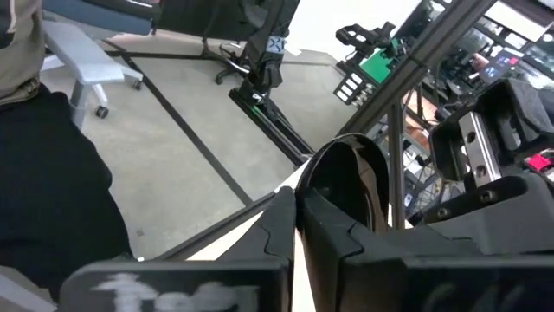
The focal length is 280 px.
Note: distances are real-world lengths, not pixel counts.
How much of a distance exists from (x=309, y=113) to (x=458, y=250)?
2.750m

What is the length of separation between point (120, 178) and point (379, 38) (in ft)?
4.936

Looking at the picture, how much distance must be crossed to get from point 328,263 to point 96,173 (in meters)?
0.647

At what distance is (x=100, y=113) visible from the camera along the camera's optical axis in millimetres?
1497

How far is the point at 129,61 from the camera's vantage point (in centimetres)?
199.1

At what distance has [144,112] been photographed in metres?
1.700

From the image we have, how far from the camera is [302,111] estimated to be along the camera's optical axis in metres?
2.768

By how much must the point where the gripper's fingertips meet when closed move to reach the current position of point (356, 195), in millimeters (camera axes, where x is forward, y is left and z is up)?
(34, -30, -2)

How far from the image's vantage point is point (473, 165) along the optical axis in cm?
14.3

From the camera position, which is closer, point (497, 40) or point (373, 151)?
point (373, 151)

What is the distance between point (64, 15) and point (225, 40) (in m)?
1.862

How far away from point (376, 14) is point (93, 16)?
382.3cm

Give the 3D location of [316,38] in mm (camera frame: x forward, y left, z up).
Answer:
(4096, -590, 1676)

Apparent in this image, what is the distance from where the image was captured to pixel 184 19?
2526mm

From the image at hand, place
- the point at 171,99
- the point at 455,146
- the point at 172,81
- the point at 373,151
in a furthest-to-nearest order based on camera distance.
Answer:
the point at 172,81
the point at 171,99
the point at 455,146
the point at 373,151

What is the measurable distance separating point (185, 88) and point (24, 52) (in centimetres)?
161.9

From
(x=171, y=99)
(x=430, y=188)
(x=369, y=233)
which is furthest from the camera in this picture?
(x=430, y=188)

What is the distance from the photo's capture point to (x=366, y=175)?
14.6cm

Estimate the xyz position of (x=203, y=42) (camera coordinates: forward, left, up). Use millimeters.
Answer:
(2749, 702, 1084)

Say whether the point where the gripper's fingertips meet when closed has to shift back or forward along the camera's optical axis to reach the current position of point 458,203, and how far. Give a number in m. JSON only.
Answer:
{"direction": "forward", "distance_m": 0.021}

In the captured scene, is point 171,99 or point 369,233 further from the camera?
point 171,99

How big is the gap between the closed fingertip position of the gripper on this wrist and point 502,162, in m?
0.106

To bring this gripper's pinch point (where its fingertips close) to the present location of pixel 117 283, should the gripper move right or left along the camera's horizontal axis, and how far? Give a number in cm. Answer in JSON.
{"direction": "left", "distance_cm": 2.9}

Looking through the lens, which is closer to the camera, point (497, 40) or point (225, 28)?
point (225, 28)

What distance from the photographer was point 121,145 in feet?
4.726

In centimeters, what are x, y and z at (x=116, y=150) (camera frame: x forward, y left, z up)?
(140.4, 79.6, 1.8)

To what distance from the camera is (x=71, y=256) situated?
1.540ft
